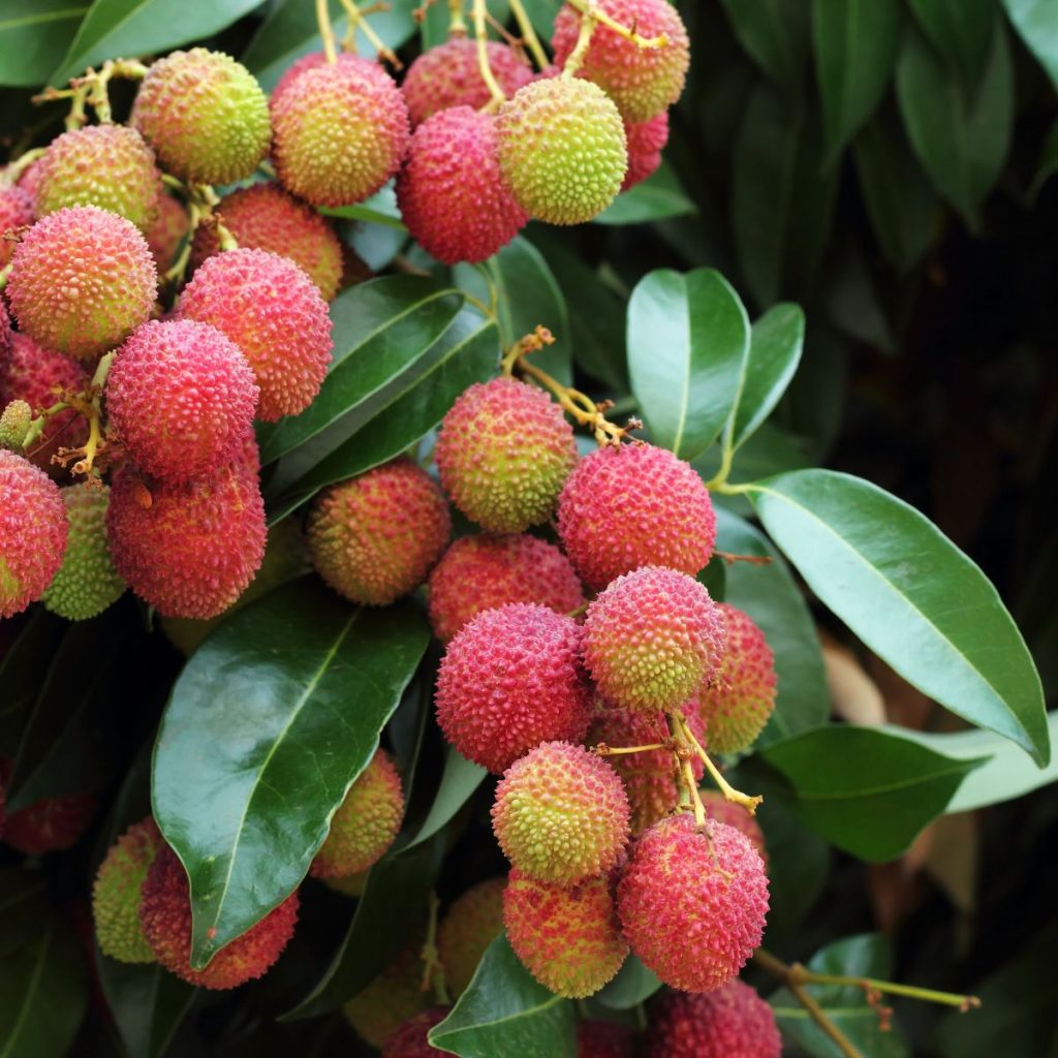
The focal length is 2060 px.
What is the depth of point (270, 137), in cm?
45.5
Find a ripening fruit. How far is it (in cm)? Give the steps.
Pixel: (693, 901)
Edge pixels: (687, 812), (699, 990)
Size in pixels = sqrt((699 - 687)**2 + (990 - 812)**2) = 178 px
Physical size ~ 3.4 cm
Distance = focal length * physical size / size in pixels = 2060 * 3.4 / 178 = 39.3 cm
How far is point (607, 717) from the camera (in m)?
0.422
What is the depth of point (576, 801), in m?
0.390
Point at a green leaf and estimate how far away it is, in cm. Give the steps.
Pixel: (273, 744)
Edge pixels: (193, 963), (343, 604)
Size in pixels = sqrt((343 - 193)**2 + (963 - 604)**2) = 389 px
Physical size ~ 8.0 cm
Distance = focal length * physical size / size in pixels = 2060 * 8.0 / 389 = 42.4 cm
